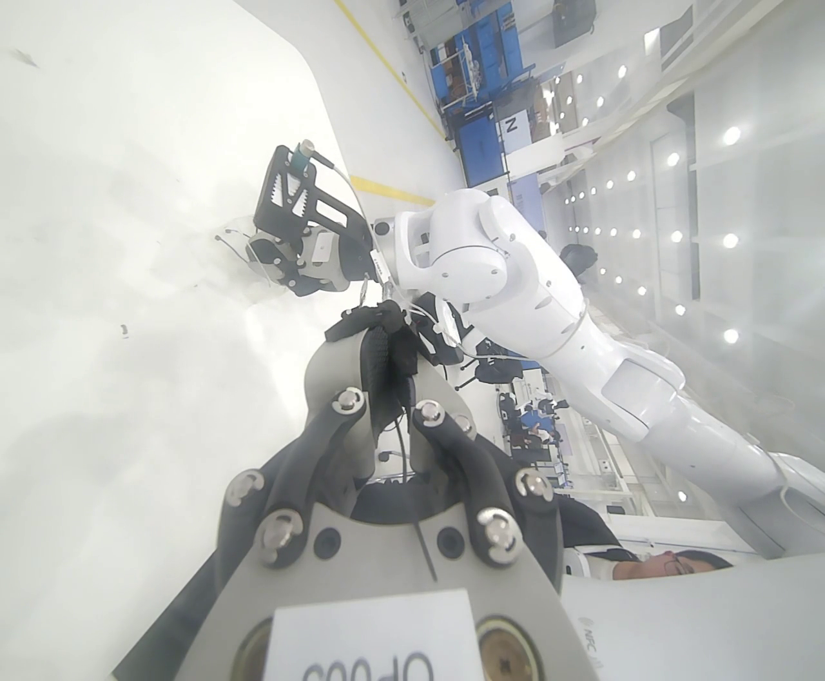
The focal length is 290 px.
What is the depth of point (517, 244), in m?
0.270
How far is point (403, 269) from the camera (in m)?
0.291
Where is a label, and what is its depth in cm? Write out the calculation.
Position in the image: (374, 634)
Endpoints: (269, 635), (475, 635)
Span in the image = 475 - 269 = 206 px
Actual span ~ 3.5 cm
Distance = focal length * actual span / span in the image = 290 * 3.5 / 206 = 4.9 cm
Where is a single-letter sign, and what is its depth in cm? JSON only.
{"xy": [511, 124], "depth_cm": 497.1}
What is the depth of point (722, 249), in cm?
419.9
